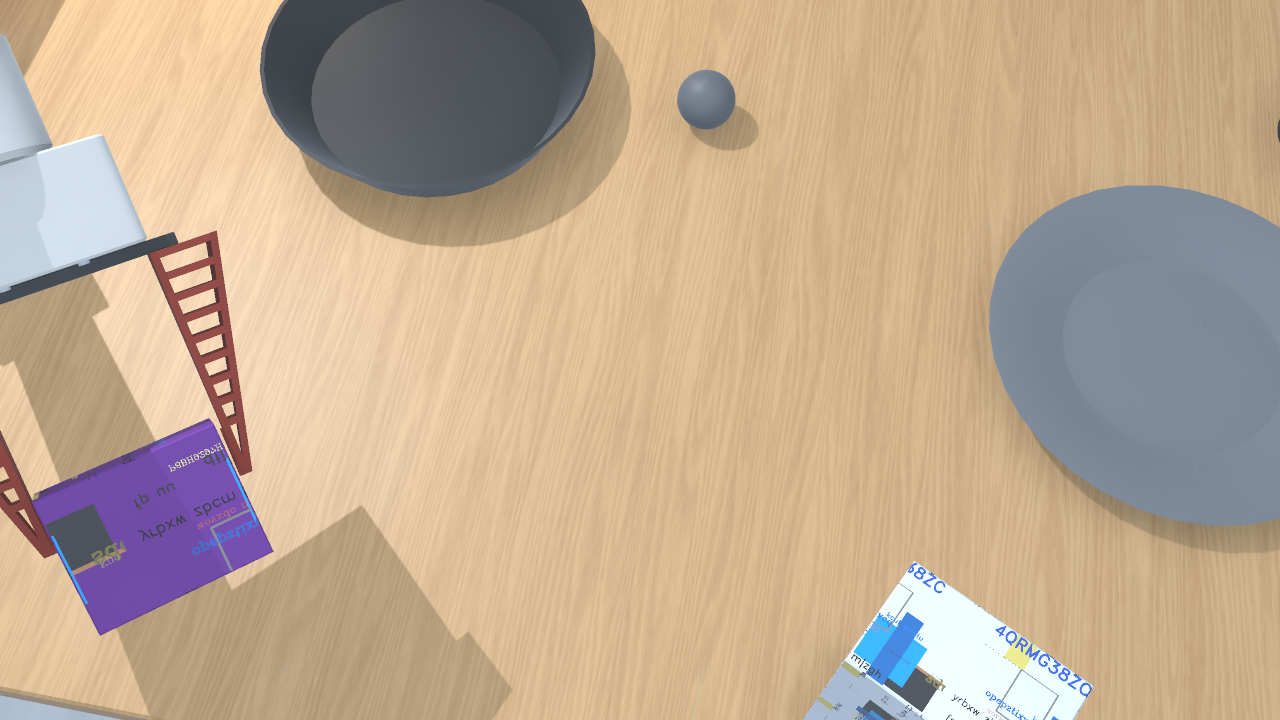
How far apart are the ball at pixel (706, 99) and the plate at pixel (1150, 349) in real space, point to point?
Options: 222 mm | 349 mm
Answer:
349 mm
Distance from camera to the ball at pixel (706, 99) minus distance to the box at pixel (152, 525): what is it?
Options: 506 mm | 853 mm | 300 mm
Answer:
300 mm
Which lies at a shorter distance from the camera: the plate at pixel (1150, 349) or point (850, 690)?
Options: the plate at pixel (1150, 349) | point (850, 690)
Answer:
point (850, 690)
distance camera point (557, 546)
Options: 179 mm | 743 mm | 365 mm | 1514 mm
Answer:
743 mm
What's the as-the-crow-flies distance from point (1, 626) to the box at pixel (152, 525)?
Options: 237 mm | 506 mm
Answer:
237 mm
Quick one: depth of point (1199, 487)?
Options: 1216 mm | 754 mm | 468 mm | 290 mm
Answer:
754 mm
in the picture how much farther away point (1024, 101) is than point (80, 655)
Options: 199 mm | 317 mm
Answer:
199 mm
